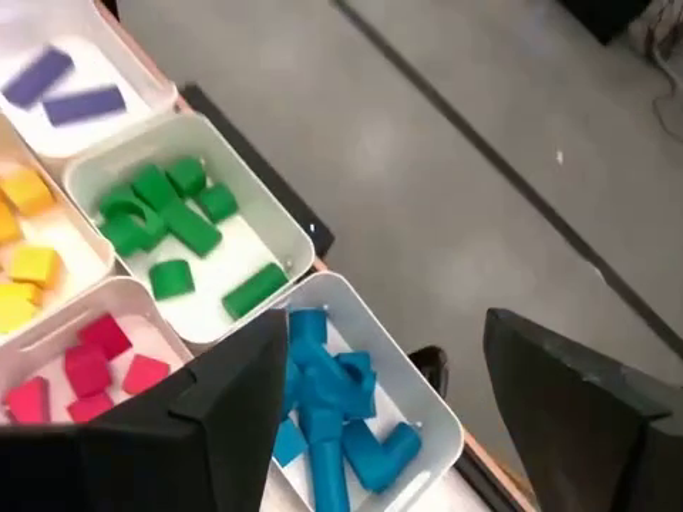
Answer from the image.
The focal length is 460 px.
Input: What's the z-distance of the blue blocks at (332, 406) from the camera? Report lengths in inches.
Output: About 16.3 inches
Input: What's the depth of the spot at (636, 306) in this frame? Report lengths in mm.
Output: About 1747 millimetres
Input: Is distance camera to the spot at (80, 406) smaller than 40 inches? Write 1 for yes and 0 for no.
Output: 1
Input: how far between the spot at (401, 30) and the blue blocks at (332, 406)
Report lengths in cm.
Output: About 193.9 centimetres
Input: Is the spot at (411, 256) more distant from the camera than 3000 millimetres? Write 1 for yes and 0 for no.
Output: 0
